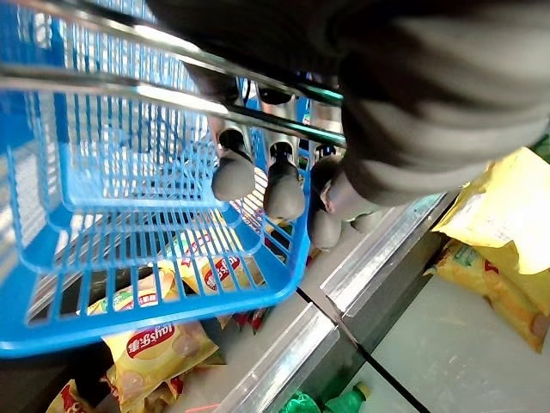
Tell me the distance from the viewpoint to the spot at pixel (480, 314). A rough figure will do.
Answer: The estimated depth of the spot at pixel (480, 314) from the camera is 0.54 m.
Please determine how far apart the spot at pixel (360, 137) and the spot at pixel (180, 359) are. A rough figure will do.
Answer: Between the spot at pixel (360, 137) and the spot at pixel (180, 359), the distance is 0.53 m.
How much more distant than the spot at pixel (448, 178) is the spot at pixel (527, 307)? A rough figure will do.
Answer: The difference in camera distance, the spot at pixel (527, 307) minus the spot at pixel (448, 178), is 0.42 m.
Give me the range from the camera to the spot at pixel (180, 359). A rough figure will do.
Answer: Looking through the camera, the spot at pixel (180, 359) is about 0.48 m away.
What's the depth to the spot at pixel (354, 214)? A rough figure will do.
Answer: In this image, the depth of the spot at pixel (354, 214) is roughly 0.10 m.
How far apart, point to point, are the spot at pixel (354, 214) and the spot at pixel (432, 393)? A rough figure will do.
Answer: The direct distance between the spot at pixel (354, 214) and the spot at pixel (432, 393) works out to 0.58 m.
